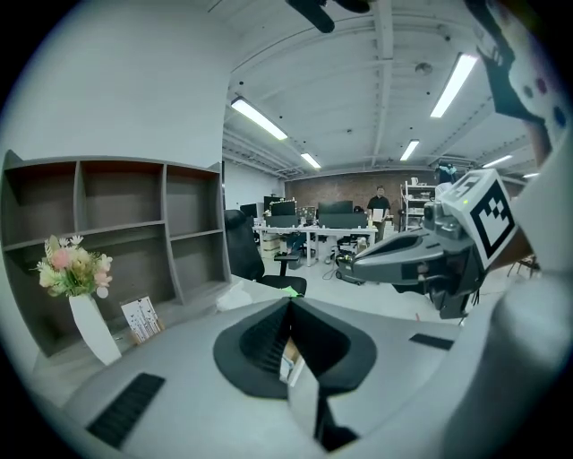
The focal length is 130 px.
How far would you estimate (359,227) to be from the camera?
2049 millimetres

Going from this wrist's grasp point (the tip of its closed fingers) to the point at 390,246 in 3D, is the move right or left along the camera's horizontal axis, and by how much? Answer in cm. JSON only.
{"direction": "right", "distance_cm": 12.2}

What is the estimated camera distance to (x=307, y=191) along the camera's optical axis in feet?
17.00

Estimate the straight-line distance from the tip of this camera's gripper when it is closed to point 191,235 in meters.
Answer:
0.53

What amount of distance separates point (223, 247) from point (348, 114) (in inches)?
117.78

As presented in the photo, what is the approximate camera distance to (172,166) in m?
0.39

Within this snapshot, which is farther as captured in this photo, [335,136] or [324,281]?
[335,136]

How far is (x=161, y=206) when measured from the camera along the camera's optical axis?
382 mm

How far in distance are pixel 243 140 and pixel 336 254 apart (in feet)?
10.73

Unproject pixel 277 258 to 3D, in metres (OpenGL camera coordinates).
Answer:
(-0.091, -0.284, -1.293)

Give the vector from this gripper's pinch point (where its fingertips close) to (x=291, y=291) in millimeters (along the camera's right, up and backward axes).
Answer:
(31, -443, -907)

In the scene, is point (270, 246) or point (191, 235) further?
point (270, 246)

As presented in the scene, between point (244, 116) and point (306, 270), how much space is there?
10.302 ft

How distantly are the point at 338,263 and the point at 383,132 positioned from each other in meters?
3.12

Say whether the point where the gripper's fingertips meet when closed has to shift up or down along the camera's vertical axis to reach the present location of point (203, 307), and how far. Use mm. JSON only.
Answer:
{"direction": "down", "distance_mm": 250}

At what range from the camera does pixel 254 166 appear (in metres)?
4.12

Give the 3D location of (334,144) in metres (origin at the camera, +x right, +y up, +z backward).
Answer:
(1.288, 2.283, -3.167)

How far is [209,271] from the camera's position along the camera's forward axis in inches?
26.08

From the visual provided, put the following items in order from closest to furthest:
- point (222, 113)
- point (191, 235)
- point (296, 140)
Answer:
point (191, 235)
point (222, 113)
point (296, 140)

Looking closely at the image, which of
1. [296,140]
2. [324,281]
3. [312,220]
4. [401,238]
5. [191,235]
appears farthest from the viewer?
[296,140]

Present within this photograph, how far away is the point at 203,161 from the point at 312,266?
254.0 centimetres

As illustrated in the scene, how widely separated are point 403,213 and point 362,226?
7.944 feet

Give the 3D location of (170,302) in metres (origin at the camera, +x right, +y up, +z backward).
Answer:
(-0.497, -0.313, -0.429)

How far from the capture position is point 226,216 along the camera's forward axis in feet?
3.71

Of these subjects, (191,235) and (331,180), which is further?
(331,180)

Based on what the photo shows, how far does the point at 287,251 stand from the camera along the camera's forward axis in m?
3.08

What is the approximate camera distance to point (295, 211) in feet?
8.78
